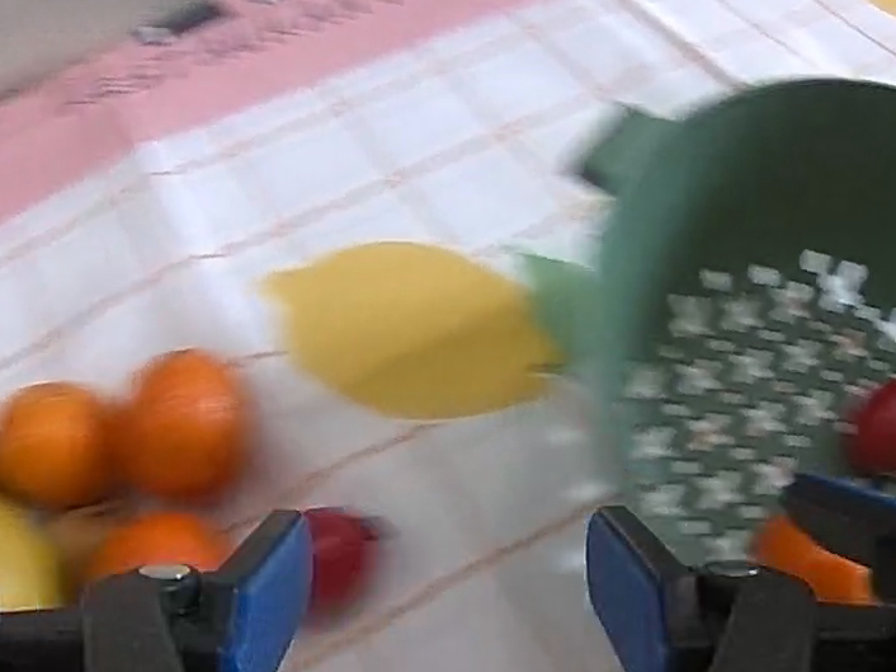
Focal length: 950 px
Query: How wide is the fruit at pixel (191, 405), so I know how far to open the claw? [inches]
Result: 1.5 in
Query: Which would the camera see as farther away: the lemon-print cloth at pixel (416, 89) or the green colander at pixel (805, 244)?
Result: the lemon-print cloth
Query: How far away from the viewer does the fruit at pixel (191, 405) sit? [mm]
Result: 268 mm
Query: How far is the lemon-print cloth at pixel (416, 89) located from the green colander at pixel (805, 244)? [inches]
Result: 6.9 in
